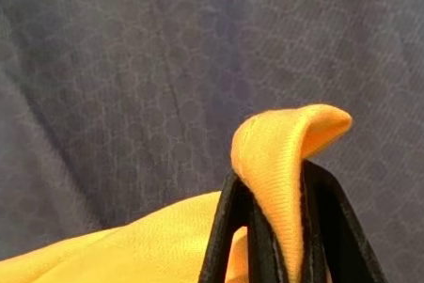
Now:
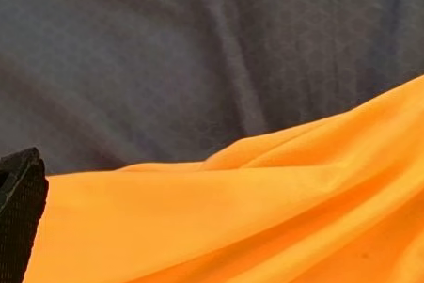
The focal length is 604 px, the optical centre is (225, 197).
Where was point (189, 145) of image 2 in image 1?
[17, 232]
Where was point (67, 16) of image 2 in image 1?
out of view
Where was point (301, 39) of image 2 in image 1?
[122, 71]
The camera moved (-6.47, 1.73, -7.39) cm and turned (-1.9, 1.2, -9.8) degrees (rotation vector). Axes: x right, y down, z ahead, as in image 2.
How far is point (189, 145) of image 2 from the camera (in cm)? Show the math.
Same point in image 1: (17, 232)
Lens distortion: small
With the camera's turn undone = (17, 232) rotated by (1.9, -1.2, 9.8) degrees = (2, 175)
Parallax in x = 2 - 189 = -187 px
Pixels from centre = 2 - 225 = -223 px
Depth = (focal length · move right - pixels from centre · move ahead) / parallax = (604 · (-6.47) - (-223) · (-7.39)) / (-187) = (-3907.88 - 1647.97) / (-187) = -5555.85 / (-187) = 29.7 cm
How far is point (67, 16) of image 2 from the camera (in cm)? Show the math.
Same point in image 1: out of view, so can't triangulate
Depth ≈ 31.1 cm
